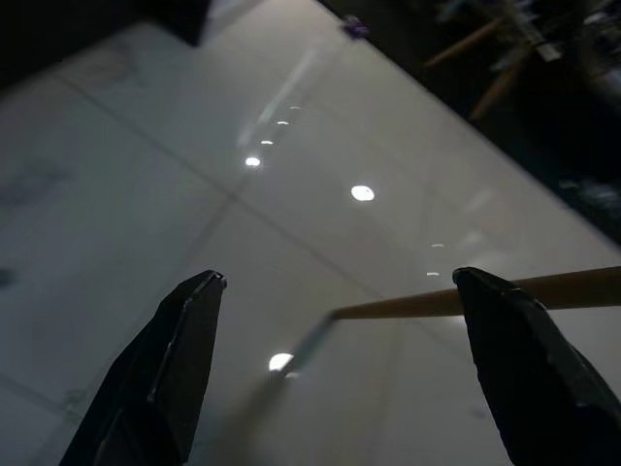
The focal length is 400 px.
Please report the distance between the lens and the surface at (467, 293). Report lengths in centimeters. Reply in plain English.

Measured from the camera, the surface at (467, 293) is 10 centimeters away.

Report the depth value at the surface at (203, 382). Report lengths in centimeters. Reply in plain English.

From the viewpoint of this photo, the surface at (203, 382) is 9 centimeters away.

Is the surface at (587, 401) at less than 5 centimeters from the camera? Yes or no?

No

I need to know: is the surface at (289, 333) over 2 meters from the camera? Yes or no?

No

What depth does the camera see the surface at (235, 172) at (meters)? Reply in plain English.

In camera coordinates, the surface at (235, 172) has a depth of 1.05 meters.

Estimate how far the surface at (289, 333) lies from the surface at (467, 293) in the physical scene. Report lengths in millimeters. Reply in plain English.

The straight-line distance between the surface at (467, 293) and the surface at (289, 333) is 831 millimeters.

